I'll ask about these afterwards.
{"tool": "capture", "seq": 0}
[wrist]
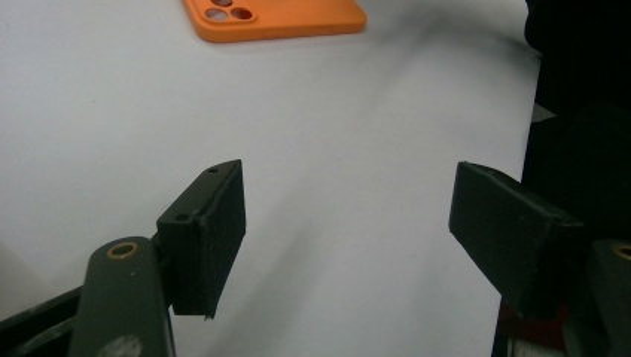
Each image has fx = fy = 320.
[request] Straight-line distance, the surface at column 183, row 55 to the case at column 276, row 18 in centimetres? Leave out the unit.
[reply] 8.0
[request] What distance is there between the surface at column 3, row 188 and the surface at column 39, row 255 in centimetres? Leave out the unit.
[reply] 4.0
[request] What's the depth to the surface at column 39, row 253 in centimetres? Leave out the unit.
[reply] 13.6
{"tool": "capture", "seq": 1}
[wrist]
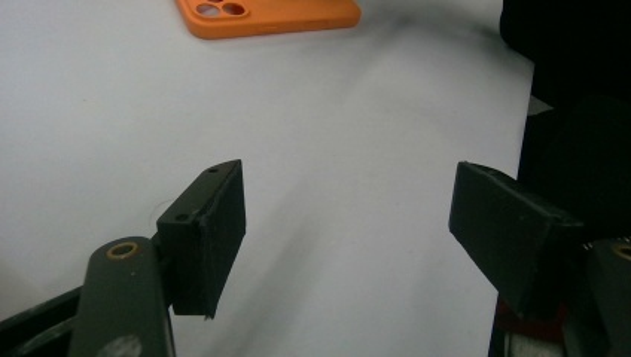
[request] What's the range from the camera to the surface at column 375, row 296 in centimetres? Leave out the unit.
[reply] 16.0
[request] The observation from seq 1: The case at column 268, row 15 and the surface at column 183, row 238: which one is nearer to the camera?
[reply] surface at column 183, row 238
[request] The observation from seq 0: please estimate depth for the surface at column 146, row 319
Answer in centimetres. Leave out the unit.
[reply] 4.8
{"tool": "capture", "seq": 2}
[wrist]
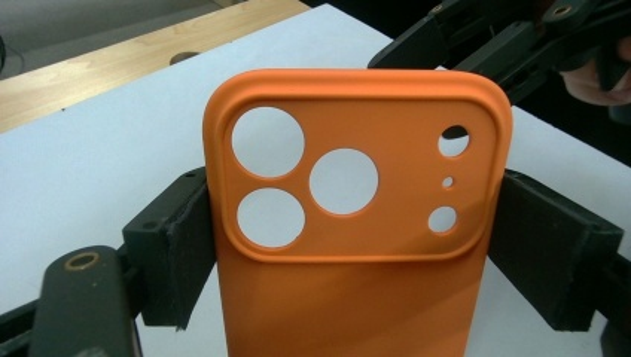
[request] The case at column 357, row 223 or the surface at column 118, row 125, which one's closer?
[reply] case at column 357, row 223
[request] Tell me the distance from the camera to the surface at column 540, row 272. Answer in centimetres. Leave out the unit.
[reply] 6.8
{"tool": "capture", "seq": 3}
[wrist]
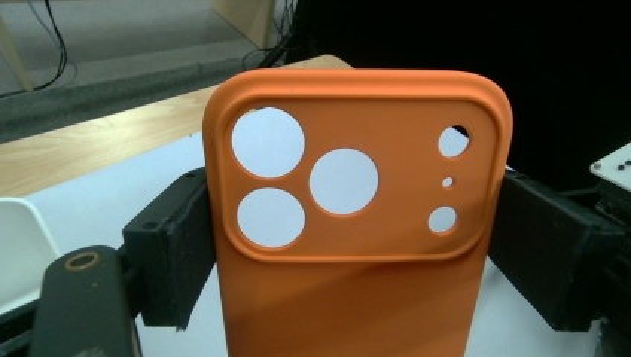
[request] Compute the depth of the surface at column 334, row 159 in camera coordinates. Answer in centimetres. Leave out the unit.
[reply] 44.9
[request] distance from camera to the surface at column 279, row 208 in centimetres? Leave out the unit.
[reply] 37.3
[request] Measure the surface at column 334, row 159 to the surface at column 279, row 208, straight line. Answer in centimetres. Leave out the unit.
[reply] 11.9
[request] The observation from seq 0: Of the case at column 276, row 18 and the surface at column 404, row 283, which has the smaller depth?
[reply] surface at column 404, row 283
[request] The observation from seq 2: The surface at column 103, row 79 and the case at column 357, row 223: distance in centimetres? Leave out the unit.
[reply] 39.9
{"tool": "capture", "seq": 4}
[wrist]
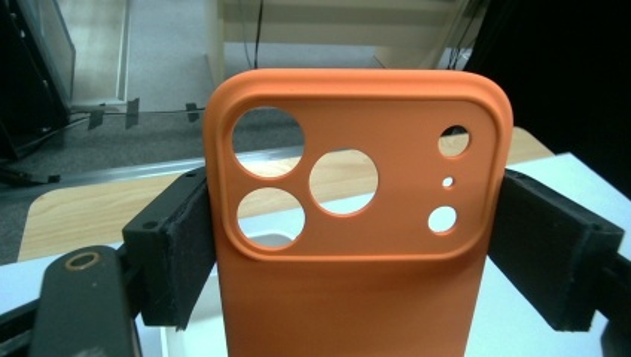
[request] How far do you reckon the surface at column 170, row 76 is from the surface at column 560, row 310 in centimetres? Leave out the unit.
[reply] 186.0
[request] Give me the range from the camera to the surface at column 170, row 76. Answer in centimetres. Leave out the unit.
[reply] 165.3
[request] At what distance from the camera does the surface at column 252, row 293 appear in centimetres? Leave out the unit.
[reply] 8.2
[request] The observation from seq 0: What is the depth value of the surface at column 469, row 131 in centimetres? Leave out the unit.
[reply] 25.3
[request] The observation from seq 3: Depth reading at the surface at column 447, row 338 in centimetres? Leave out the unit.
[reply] 9.1
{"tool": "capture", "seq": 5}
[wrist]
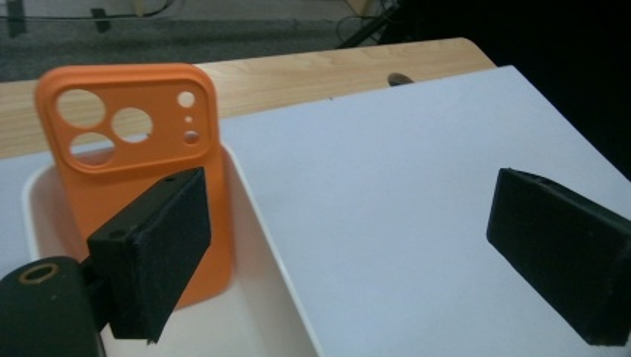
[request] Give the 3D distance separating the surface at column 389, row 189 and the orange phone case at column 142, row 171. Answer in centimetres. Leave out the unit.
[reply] 24.1
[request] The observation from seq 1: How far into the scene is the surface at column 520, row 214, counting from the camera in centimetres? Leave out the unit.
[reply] 7.6
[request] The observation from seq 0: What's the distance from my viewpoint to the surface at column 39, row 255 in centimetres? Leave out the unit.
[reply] 13.5
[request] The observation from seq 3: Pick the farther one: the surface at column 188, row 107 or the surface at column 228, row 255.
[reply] surface at column 188, row 107
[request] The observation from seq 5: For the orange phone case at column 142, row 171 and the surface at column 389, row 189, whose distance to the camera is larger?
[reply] surface at column 389, row 189
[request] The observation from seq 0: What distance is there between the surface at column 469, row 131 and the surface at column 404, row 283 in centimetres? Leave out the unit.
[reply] 14.5
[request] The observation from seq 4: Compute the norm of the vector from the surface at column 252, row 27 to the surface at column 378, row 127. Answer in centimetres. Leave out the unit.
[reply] 146.1
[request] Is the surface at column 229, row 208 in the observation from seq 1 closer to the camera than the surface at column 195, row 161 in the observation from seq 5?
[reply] Yes
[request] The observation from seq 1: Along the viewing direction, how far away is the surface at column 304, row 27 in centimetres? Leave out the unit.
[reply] 26.7
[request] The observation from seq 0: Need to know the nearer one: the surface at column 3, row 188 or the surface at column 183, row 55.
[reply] surface at column 3, row 188
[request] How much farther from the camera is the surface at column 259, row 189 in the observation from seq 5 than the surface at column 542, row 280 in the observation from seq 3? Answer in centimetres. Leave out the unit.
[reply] 22.7
